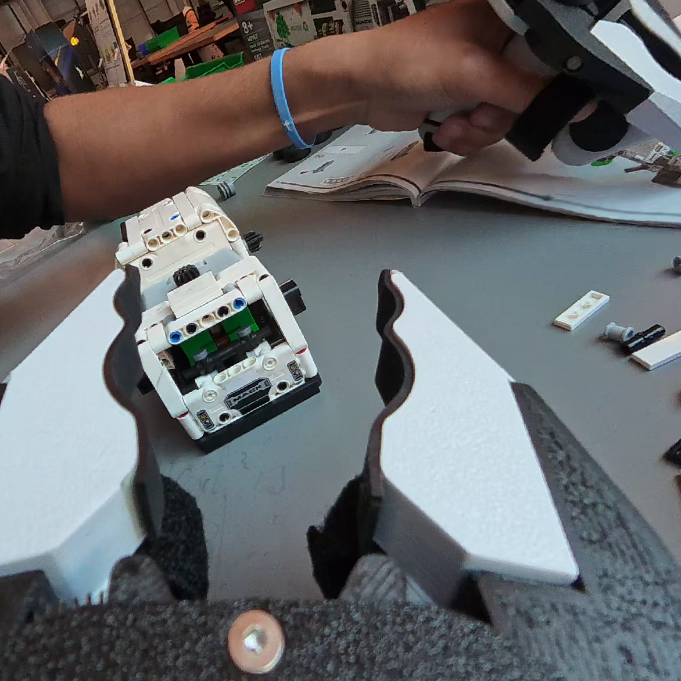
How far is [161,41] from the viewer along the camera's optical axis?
13.406 ft

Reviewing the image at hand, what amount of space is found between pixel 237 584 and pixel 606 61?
269mm

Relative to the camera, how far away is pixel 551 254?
26.3 cm

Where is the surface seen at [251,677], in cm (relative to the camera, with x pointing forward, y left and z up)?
(4.8, 0.9, -3.4)

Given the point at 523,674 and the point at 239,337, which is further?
the point at 239,337

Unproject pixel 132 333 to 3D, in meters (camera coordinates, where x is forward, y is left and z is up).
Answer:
(0.100, 0.048, 0.002)

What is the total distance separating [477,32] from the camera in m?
0.26

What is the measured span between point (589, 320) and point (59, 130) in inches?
14.29

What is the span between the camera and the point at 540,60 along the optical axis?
251 mm

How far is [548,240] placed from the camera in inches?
10.70

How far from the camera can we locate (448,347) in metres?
0.10

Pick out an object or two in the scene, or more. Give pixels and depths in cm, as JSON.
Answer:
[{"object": "booklet", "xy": [611, 196], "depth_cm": 27.8}, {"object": "partly built white truck", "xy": [219, 329], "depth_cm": 22.0}]

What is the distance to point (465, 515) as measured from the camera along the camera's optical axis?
7.1 cm

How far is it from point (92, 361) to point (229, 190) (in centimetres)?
44.3

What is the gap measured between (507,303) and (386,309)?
0.14 m

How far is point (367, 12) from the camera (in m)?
0.47
